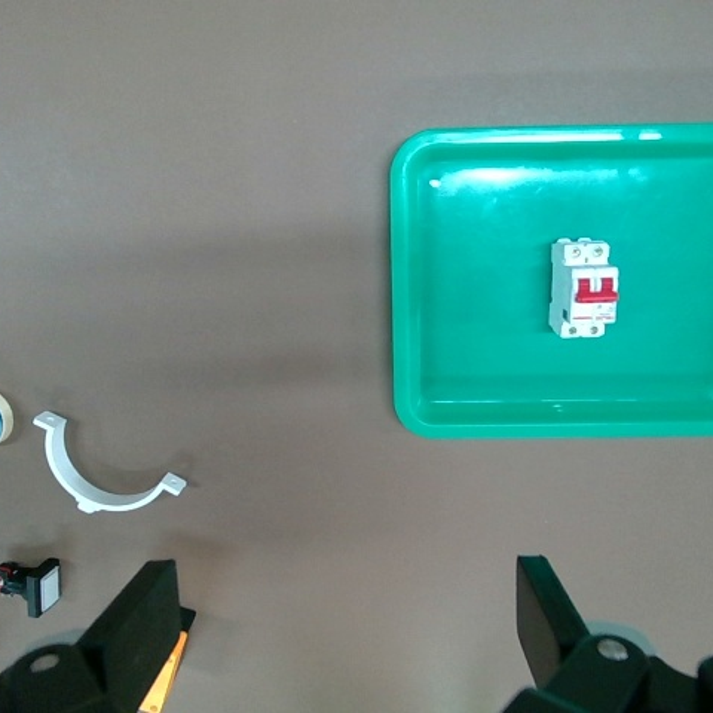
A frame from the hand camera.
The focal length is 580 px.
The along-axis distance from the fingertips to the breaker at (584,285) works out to 29 centimeters.
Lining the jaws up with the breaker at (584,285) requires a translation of 17 centimeters to the right and 8 centimeters up.
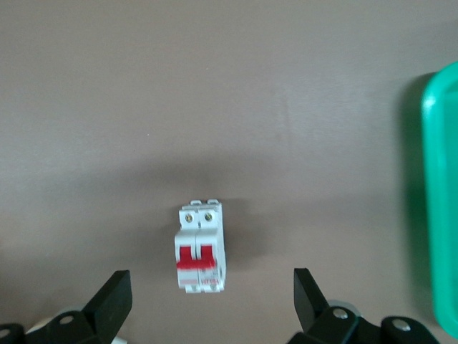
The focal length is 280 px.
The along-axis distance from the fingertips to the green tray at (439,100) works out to 9 centimeters.
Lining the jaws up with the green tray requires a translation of 19 centimeters to the right and 11 centimeters up.
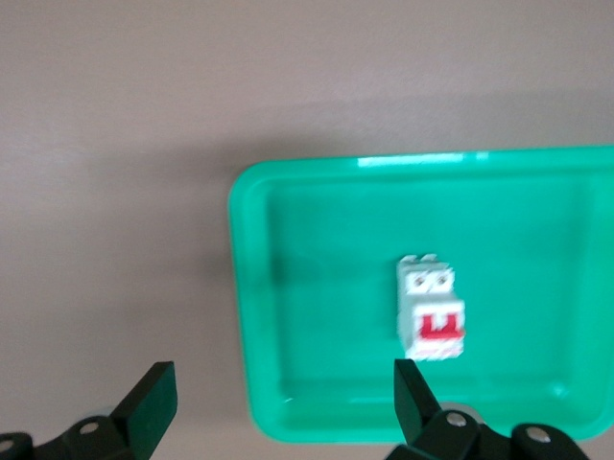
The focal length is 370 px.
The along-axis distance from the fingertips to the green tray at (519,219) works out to 16 centimeters.
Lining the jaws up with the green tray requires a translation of 19 centimeters to the right and 5 centimeters up.
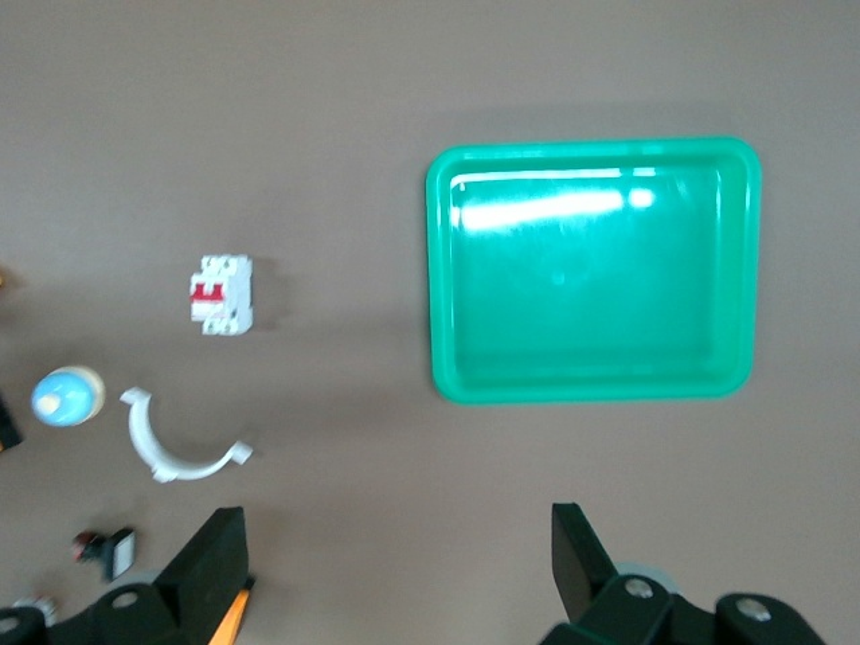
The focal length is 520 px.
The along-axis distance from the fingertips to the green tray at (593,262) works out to 40 centimeters.
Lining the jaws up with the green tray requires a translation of 18 centimeters to the right and 8 centimeters up.
